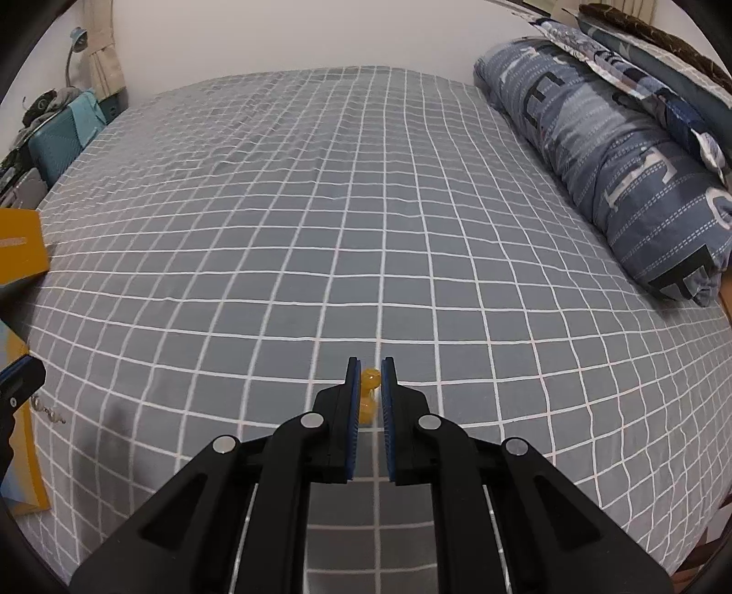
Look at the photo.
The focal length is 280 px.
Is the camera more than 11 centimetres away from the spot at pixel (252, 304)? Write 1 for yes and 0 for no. 1
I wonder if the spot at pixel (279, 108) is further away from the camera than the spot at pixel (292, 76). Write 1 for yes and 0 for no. 0
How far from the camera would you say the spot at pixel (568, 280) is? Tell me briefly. About 29.7 centimetres.
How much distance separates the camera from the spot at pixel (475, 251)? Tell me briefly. Depth: 31.5 centimetres.
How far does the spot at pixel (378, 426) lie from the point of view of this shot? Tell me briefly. Depth: 18.9 centimetres.
